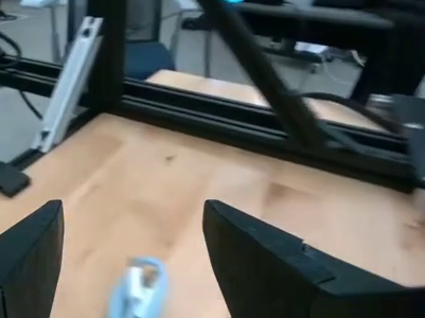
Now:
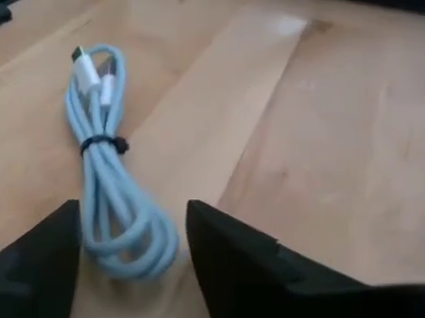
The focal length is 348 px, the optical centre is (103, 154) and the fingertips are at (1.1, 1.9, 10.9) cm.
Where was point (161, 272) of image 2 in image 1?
out of view
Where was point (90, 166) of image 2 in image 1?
out of view
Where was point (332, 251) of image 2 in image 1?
out of view
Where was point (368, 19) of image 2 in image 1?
[313, 182]
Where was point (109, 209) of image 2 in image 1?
out of view
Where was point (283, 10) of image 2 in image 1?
[248, 172]
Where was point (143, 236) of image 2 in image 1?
out of view
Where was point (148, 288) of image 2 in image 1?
out of view
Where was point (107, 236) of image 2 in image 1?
out of view
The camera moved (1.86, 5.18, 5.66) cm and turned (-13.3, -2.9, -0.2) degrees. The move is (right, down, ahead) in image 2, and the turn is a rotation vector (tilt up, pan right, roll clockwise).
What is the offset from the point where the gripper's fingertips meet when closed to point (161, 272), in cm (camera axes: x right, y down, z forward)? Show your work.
In image 1: out of view, so can't triangulate
Depth by eye ≈ 10.3 cm
Right of the camera = (x - centre x) * depth / focal length = (161 - 103) * 10.3 / 348 = 1.7 cm
Down from the camera = (y - centre y) * depth / focal length = (272 - 154) * 10.3 / 348 = 3.5 cm
From the fingertips = (right, down, depth) - fingertips = (1.7, 3.5, 10.3) - (1.1, 1.9, 10.9) = (0.6, 1.6, -0.6) cm
Would the fingertips close on that exact spot? maybe
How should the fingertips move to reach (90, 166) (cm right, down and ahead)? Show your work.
In image 1: out of view, so can't triangulate
Depth by eye ≈ 13.2 cm
Right of the camera = (x - centre x) * depth / focal length = (90 - 103) * 13.2 / 348 = -0.5 cm
Down from the camera = (y - centre y) * depth / focal length = (166 - 154) * 13.2 / 348 = 0.5 cm
From the fingertips = (right, down, depth) - fingertips = (-0.5, 0.5, 13.2) - (1.1, 1.9, 10.9) = (-1.6, -1.4, 2.3) cm
Would the fingertips close on that exact spot? no
